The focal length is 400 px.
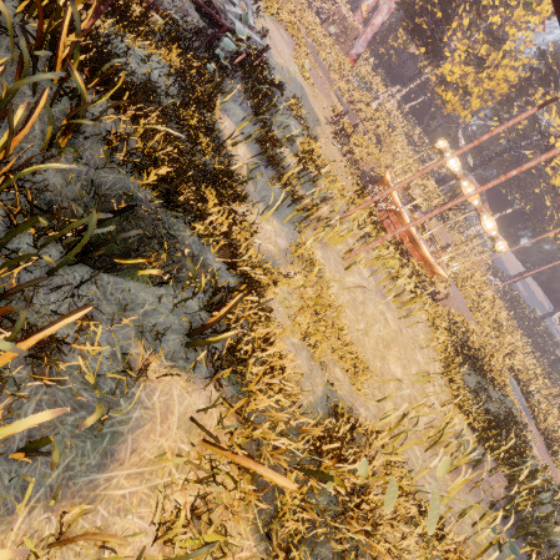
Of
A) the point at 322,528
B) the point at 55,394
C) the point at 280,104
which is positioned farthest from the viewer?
the point at 280,104

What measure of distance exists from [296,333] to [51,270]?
6.88 meters

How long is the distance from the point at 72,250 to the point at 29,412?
4.72 ft

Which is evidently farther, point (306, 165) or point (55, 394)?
point (306, 165)

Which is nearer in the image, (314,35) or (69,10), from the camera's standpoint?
(69,10)

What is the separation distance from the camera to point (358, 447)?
23.0 feet

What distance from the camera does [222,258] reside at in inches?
239

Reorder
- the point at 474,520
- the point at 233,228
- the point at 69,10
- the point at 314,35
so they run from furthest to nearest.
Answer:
1. the point at 314,35
2. the point at 474,520
3. the point at 233,228
4. the point at 69,10

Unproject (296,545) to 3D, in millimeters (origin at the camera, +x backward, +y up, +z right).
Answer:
(-5408, -3255, 197)

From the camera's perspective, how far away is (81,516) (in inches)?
139

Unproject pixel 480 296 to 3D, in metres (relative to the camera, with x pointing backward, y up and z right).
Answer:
(-31.53, -1.07, 15.57)

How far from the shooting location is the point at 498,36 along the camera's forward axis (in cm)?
3796

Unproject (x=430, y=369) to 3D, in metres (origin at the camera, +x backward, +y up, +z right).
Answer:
(-15.63, -3.27, 5.68)

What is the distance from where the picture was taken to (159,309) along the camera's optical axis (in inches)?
187

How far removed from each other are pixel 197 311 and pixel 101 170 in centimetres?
221

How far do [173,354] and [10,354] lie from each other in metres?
1.83

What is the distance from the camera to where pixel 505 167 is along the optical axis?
68.4 metres

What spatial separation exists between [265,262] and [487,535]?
872cm

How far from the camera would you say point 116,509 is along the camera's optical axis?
3774mm

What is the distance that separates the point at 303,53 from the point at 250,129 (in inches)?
678

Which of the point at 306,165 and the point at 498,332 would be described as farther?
the point at 498,332

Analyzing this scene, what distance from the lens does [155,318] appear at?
4703 millimetres

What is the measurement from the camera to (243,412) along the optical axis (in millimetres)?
4622
